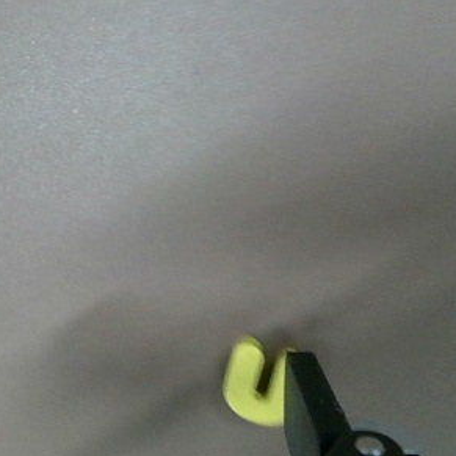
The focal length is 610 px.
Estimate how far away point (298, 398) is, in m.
0.13
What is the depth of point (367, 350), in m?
0.19
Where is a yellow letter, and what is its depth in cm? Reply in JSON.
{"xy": [251, 381], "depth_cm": 19.3}
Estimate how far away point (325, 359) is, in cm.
19.6
